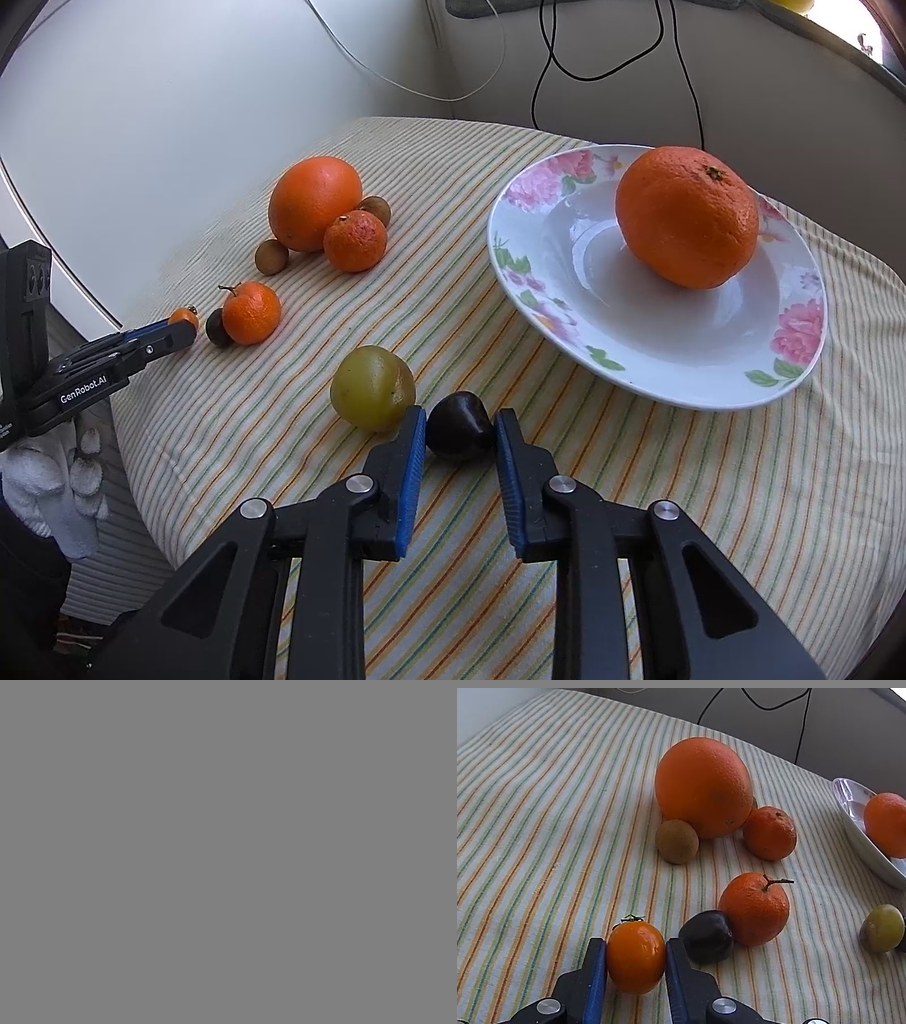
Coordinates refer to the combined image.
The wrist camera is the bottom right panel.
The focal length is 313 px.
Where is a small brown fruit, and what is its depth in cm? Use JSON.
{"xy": [676, 842], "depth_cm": 17.5}
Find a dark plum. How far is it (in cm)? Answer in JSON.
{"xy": [706, 936], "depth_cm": 13.5}
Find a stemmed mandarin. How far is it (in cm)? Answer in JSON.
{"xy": [754, 909], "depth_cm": 13.9}
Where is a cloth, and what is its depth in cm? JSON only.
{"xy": [465, 835], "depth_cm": 16.0}
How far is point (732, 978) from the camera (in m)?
0.137
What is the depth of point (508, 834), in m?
0.168
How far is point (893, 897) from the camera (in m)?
0.219
